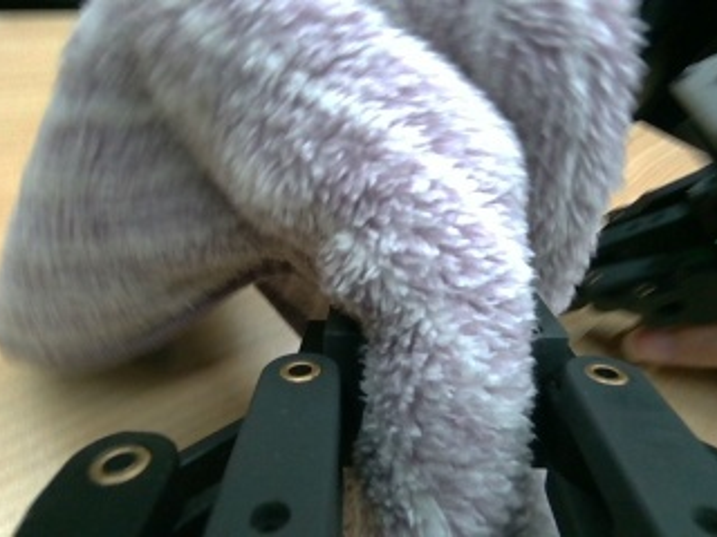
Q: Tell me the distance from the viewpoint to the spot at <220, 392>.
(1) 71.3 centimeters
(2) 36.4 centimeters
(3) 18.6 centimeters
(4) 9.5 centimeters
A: 3
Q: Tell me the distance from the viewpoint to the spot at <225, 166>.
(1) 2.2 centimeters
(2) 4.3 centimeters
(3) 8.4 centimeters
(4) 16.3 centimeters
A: 3
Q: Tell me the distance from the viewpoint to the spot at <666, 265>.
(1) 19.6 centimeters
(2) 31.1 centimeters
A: 1
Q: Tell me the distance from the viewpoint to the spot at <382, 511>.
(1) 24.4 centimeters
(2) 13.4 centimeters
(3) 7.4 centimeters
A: 3
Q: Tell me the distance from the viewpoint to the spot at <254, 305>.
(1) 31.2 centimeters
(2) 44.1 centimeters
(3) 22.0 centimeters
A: 3
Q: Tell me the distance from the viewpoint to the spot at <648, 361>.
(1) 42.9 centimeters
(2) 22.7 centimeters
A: 2
